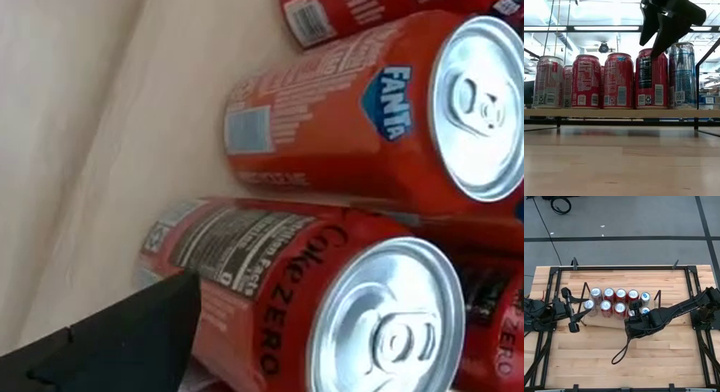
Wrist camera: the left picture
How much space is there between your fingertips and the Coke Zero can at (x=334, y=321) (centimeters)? 1.2
